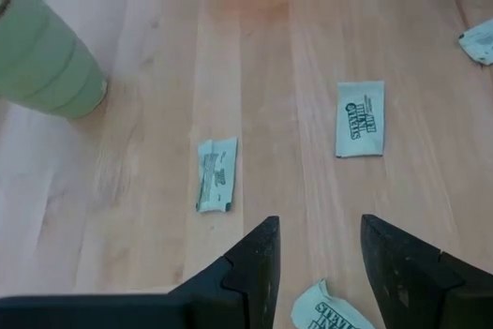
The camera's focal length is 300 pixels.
the green cup at (45, 74) forward separation from fingertips along the approach axis = 15.6 centimeters
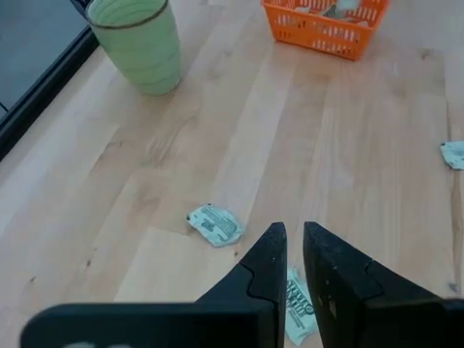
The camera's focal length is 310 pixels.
the orange bin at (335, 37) forward separation from fingertips along the approach axis = 32.9 centimeters
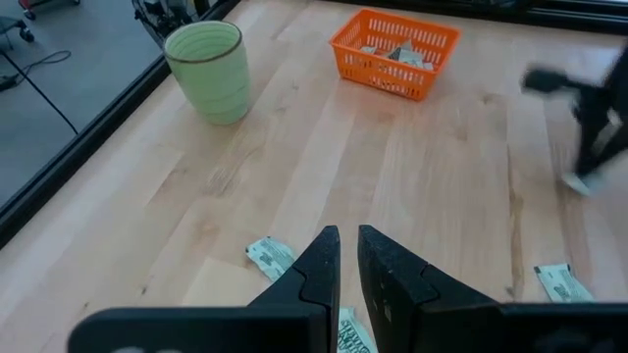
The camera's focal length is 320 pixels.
the green cup forward separation from fingertips along the approach axis = 31.3 centimeters
